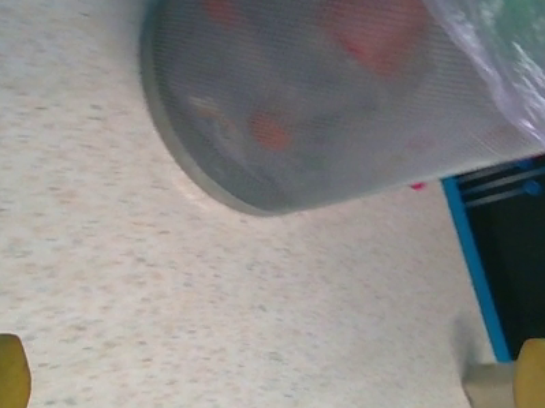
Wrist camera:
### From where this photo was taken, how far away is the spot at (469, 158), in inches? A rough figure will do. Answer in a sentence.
From the viewpoint of this photo, the spot at (469, 158) is 12 in away.

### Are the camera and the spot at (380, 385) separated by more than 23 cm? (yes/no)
Yes

